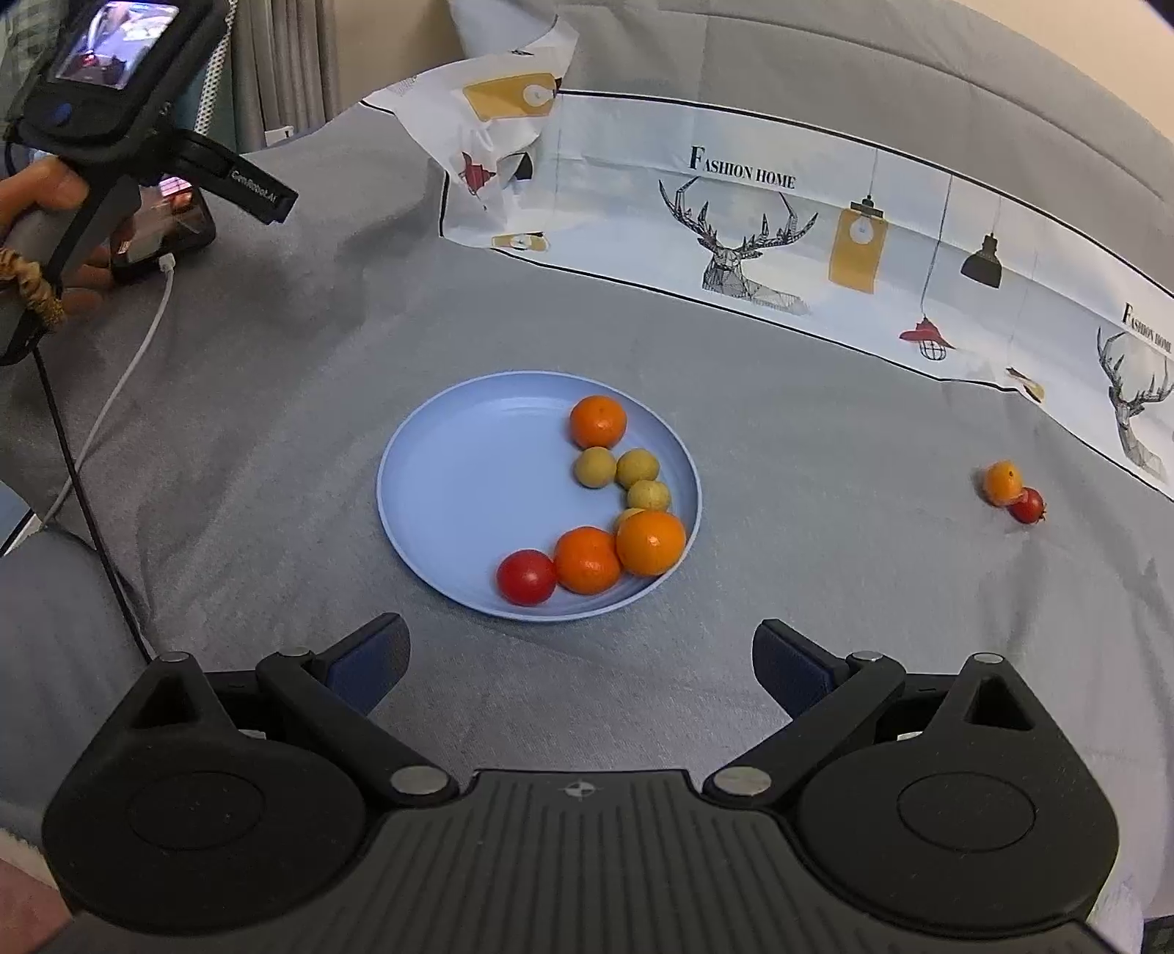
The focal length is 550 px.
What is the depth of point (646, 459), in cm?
34.1
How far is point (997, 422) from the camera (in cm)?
43.2
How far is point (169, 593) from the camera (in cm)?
26.4
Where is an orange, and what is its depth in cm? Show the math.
Position in the image: (585, 555)
Opposite edges: (578, 527), (594, 594)
Apparent size = √((594 − 578)² + (594 − 527)²) = 69 px
Actual size ≈ 3.6 cm
Distance = focal length × actual size / apparent size = 550 × 3.6 / 69 = 28.7 cm
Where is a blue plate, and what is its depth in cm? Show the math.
Position in the image: (475, 481)
Opposite edges: (376, 496), (701, 496)
Apparent size = 701 − 376 = 325 px
Actual size ≈ 19.2 cm
Distance = focal length × actual size / apparent size = 550 × 19.2 / 325 = 32.5 cm
